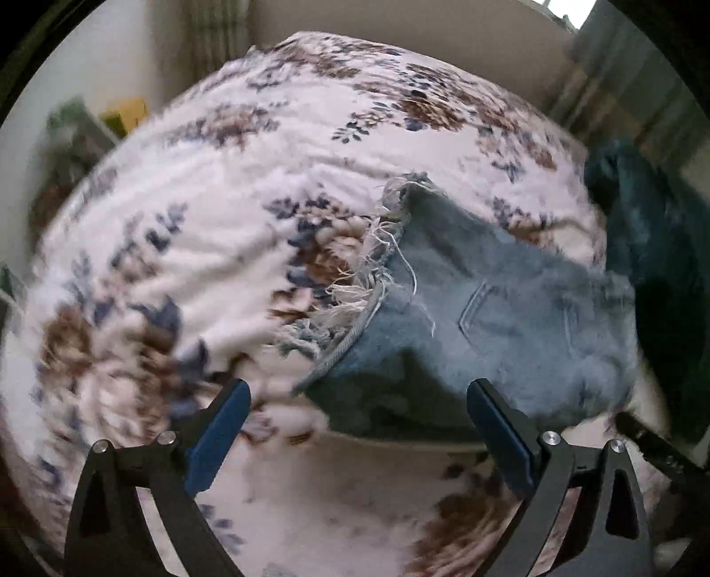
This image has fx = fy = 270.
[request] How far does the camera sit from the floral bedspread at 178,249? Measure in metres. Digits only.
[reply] 0.327
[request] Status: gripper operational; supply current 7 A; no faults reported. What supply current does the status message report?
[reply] The reported supply current is 7 A.
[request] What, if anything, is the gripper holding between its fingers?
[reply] Nothing; the fingers are open.
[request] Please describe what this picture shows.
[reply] An open gripper with blue pads faces a piece of denim clothing with a frayed edge, which is lying on a floral bedspread, with dark fabric to the right and curtains in the background.
